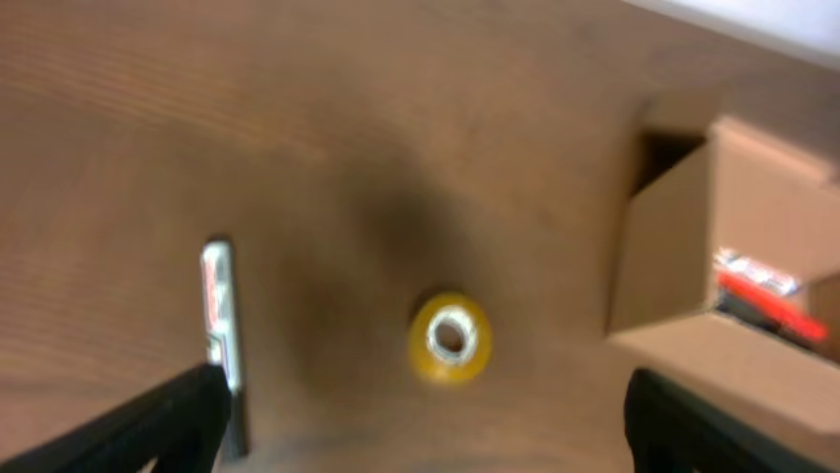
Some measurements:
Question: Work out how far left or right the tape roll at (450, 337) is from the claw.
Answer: It comes to 1.9 cm to the right.

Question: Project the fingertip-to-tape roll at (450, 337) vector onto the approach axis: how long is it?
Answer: Something like 16.3 cm.

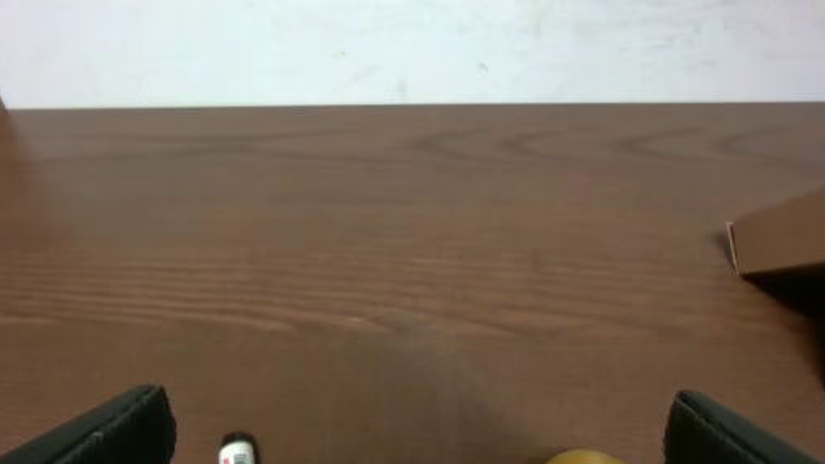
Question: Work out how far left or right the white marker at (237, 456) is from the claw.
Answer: It comes to 8.3 cm to the left.

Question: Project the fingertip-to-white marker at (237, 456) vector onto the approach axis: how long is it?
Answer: Something like 10.7 cm.

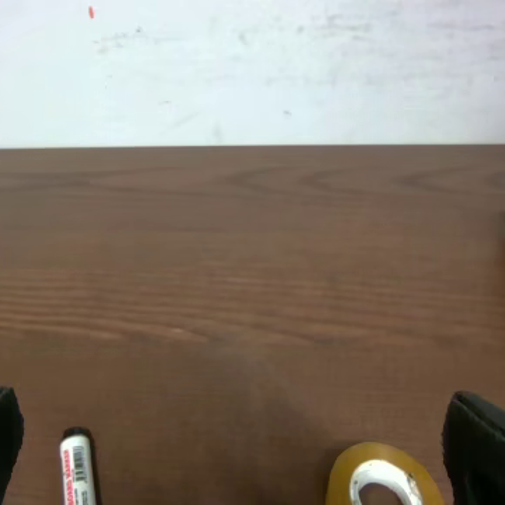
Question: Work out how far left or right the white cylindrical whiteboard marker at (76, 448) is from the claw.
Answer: It comes to 8.3 cm to the left.

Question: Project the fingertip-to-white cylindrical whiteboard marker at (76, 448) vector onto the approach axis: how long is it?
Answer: Something like 10.7 cm.

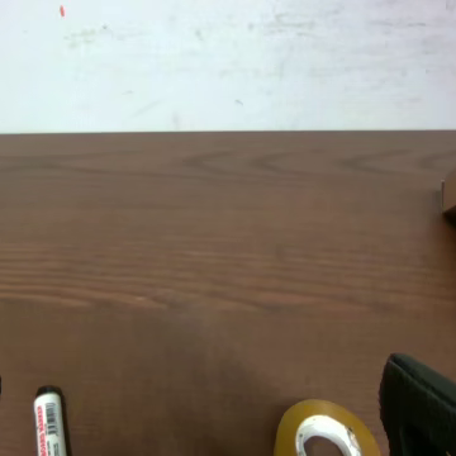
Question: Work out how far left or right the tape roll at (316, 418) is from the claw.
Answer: It comes to 7.4 cm to the right.

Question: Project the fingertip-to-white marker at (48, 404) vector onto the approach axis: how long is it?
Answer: Something like 10.7 cm.

